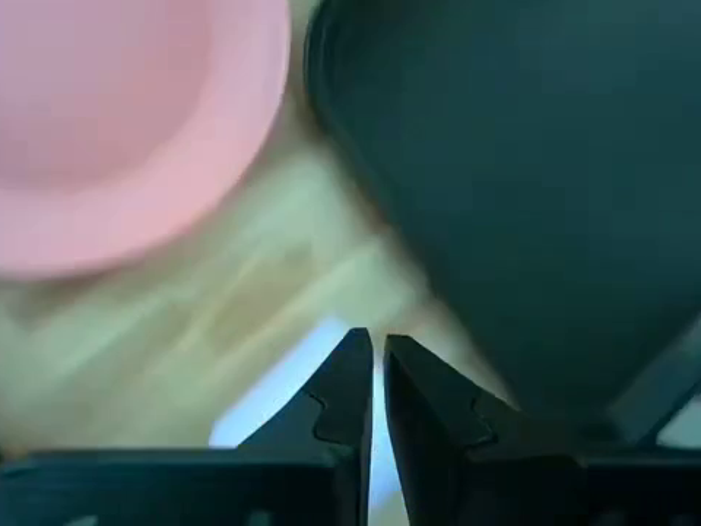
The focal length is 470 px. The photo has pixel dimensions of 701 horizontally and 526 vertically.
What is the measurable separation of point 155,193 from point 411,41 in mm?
171

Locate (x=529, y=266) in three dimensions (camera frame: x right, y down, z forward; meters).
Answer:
(0.117, 0.002, 0.314)

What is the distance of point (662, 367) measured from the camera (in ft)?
1.14

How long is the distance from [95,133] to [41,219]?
5.1 cm

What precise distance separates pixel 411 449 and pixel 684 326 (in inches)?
14.37

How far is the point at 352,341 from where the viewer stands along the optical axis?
3.92 inches

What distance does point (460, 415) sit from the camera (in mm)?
67

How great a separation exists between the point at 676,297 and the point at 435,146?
22.2 centimetres

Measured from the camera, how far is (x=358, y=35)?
0.889ft

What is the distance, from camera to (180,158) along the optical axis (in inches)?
9.83

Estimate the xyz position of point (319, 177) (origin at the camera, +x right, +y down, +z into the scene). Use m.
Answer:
(-0.018, -0.049, 0.272)

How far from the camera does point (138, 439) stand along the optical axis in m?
0.25

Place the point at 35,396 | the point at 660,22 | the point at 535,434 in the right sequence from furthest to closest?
the point at 660,22 → the point at 35,396 → the point at 535,434

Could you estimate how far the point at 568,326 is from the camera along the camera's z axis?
32.7 centimetres

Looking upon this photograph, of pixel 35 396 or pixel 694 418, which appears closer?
pixel 35 396

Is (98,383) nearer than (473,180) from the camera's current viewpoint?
Yes

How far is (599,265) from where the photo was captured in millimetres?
331
